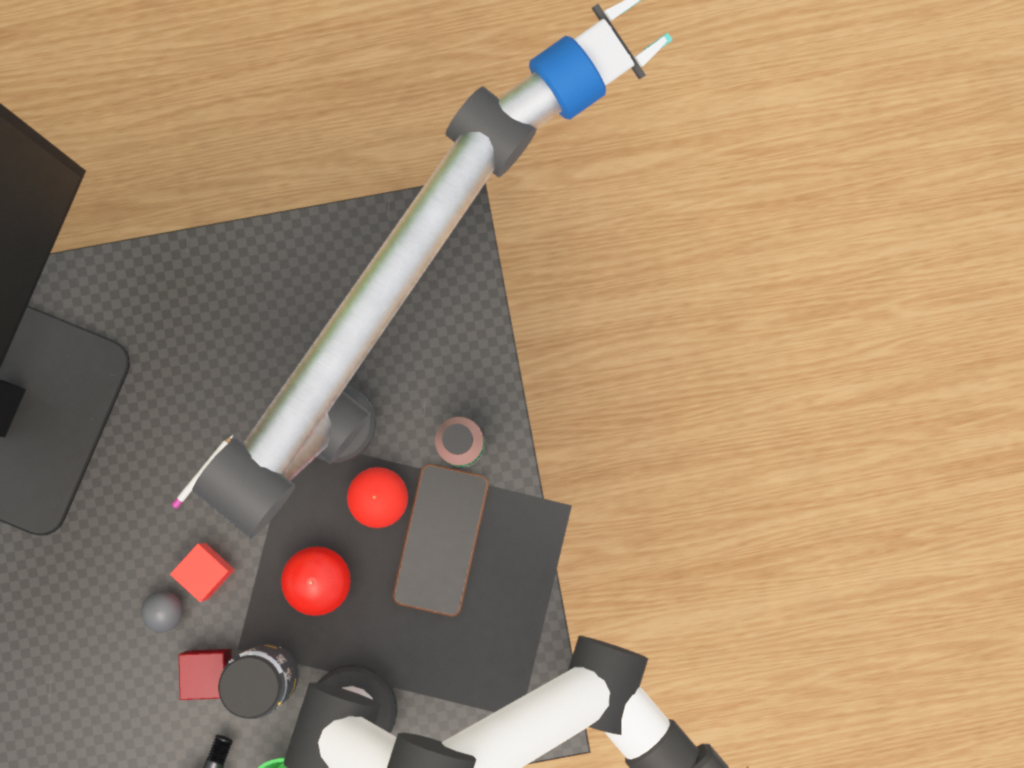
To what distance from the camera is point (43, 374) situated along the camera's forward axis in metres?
1.719

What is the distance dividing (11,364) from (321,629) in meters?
0.431

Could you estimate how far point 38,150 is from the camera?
1456 mm

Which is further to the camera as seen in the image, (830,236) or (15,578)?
(830,236)

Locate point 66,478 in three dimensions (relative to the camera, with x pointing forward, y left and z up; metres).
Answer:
(1.711, 0.468, -0.099)

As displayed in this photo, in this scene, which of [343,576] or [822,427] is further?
[822,427]

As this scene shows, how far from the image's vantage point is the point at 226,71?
8.327 ft

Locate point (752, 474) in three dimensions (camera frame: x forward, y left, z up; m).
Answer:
(2.486, -0.367, -0.138)

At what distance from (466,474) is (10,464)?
0.480m

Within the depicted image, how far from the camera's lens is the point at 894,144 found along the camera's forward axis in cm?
252.5

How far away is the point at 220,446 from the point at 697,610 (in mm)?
997

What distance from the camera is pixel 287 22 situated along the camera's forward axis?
254.4 cm

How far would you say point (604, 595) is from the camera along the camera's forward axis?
2473 millimetres

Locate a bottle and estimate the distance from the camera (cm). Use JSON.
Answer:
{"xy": [460, 442], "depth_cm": 158.7}

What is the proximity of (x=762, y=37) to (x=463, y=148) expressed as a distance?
1078mm

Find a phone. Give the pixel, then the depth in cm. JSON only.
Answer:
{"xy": [440, 540], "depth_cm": 170.5}

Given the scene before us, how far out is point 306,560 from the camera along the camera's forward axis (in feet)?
5.425

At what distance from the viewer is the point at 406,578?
170.2cm

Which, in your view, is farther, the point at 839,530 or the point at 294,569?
the point at 839,530
